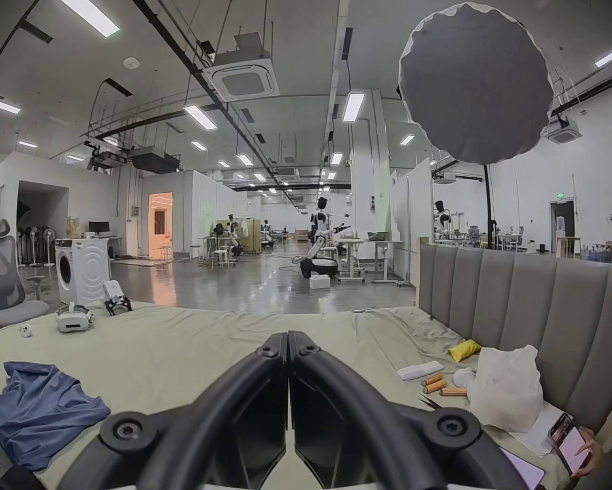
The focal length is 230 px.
I'm checking: point (425, 134) further than 3m from the camera? No.
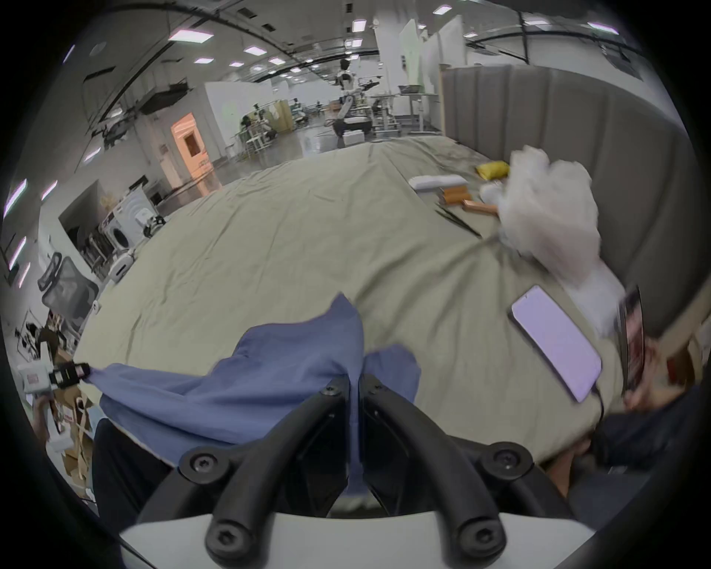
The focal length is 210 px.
I'm checking: point (268, 165) further than 5m from the camera? No.
